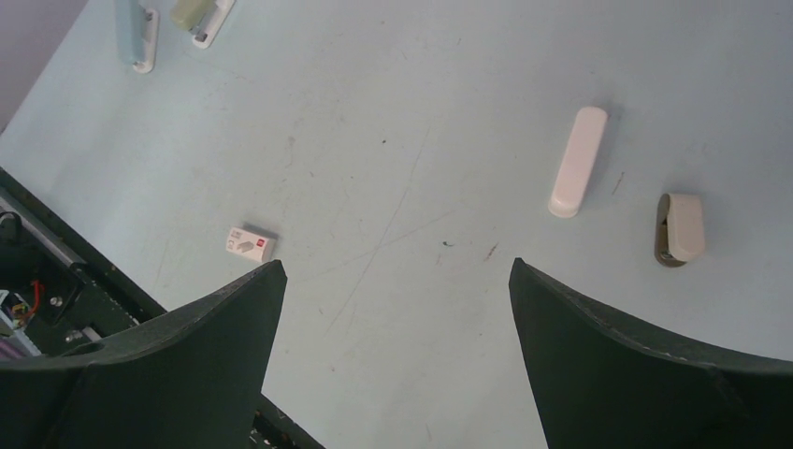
**Question:** For alignment with the small white box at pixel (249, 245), is a rightward move of the end effector required? Yes or no?
**Answer:** no

**Question:** From the tips of the fingers, how far forward along the approach axis is the small white box?
**Answer:** about 197 mm

